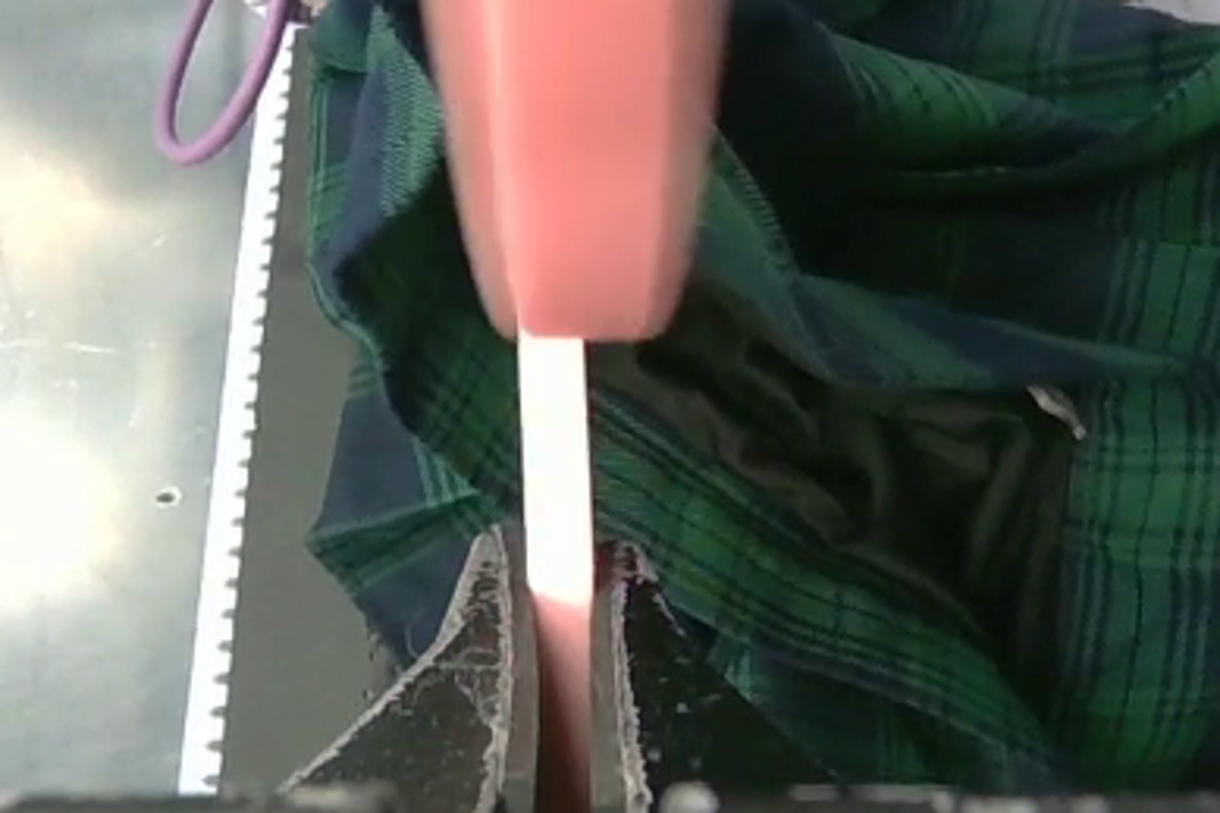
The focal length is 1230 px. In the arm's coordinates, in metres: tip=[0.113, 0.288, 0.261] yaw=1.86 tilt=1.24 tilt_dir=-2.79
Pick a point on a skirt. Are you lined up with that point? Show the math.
Skirt: at (1008, 277)
Spot straight below the gripper: (574, 576)
Offset right in the image ≈ 0.093 m
Offset up in the image ≈ 0.133 m
Image right, in the arm's axes = (cos(yaw), sin(yaw)) = (cos(1.86), sin(1.86)) = (-0.285, 0.958)
Image up, in the arm's axes = (-sin(yaw), cos(yaw)) = (-0.958, -0.285)
Move = offset right × image right + offset up × image up = 0.093 × (-0.285, 0.958) + 0.133 × (-0.958, -0.285) = (-0.154, 0.051) m
New position = tip + move = (0.113, 0.288) + (-0.154, 0.051) = (-0.041, 0.339) m
Length of the move = √((-0.154)² + 0.051²) = 0.162 m
Lined up (within 0.02 m)? 0.162 ≥ 0.02, so no
